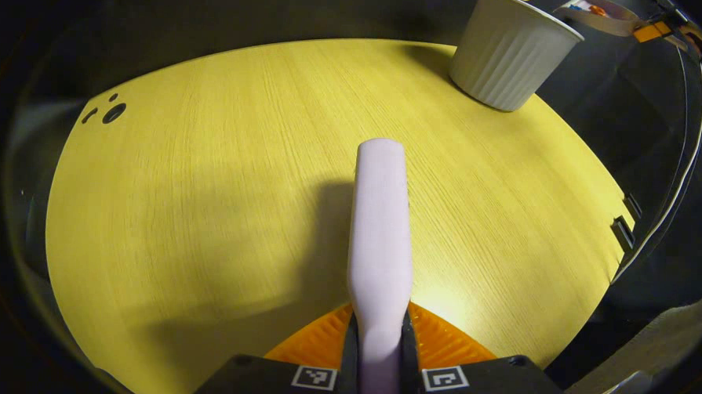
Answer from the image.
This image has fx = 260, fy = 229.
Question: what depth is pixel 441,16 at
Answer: 358 millimetres

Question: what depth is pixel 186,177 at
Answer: 214 millimetres

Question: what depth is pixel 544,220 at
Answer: 245 millimetres

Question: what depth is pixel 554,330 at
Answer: 171 millimetres

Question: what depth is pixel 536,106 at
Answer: 397 millimetres

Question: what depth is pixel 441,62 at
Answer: 403 millimetres

